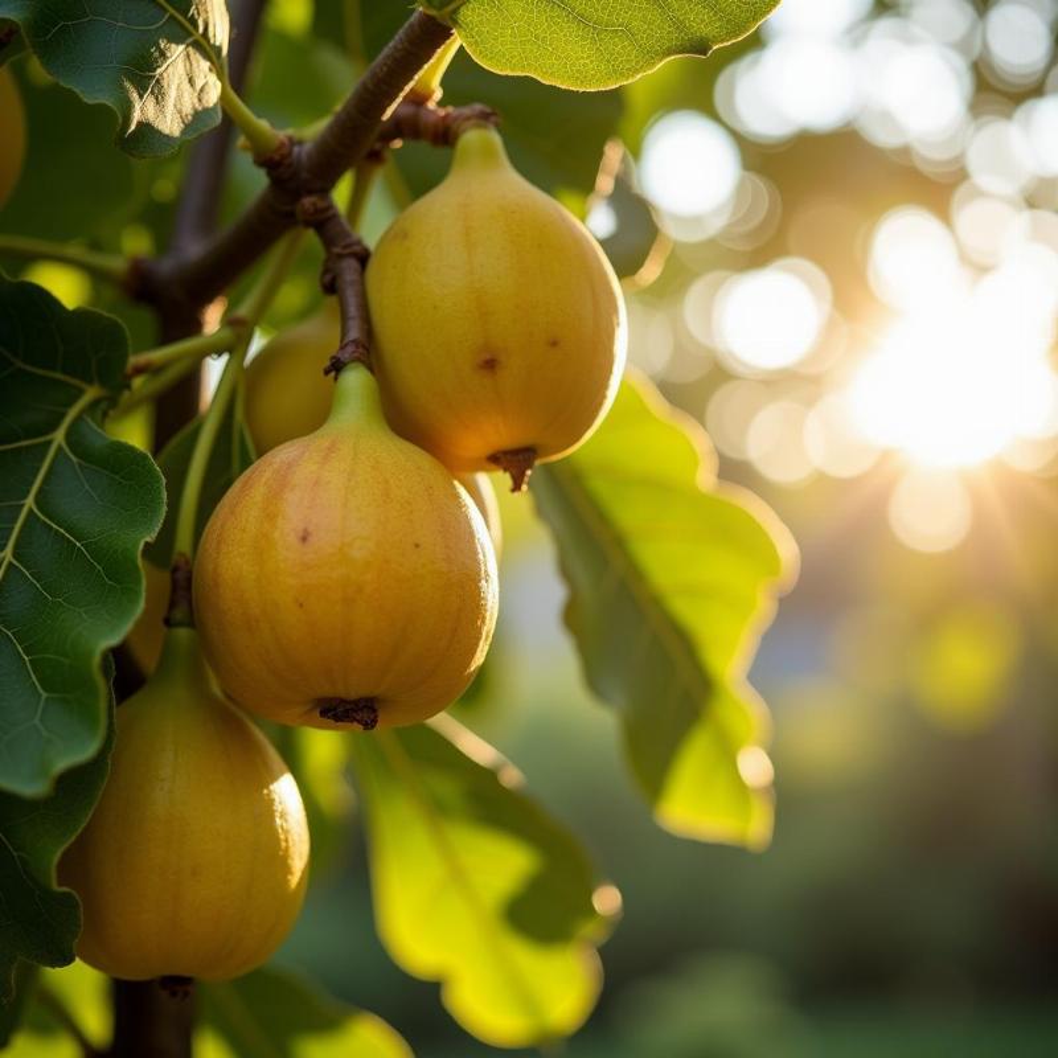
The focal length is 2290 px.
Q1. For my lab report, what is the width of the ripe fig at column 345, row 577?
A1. 50 mm

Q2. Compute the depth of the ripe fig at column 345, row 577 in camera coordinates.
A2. 370 mm

